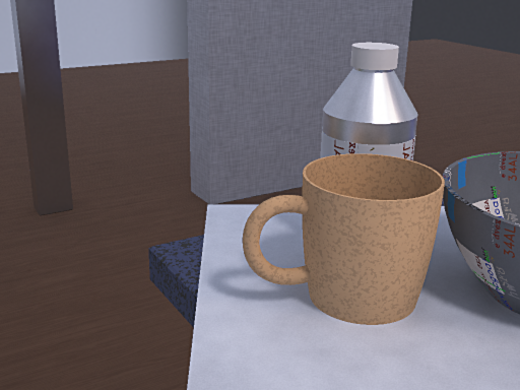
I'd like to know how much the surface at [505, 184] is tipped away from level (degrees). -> 70 deg
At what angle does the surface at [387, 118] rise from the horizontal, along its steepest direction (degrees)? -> 58 deg
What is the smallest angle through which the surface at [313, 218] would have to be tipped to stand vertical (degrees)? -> 2 deg
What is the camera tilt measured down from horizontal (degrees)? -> 21 deg
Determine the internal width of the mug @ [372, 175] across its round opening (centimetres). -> 7.7 centimeters
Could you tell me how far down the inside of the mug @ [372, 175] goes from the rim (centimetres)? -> 7.4 centimeters
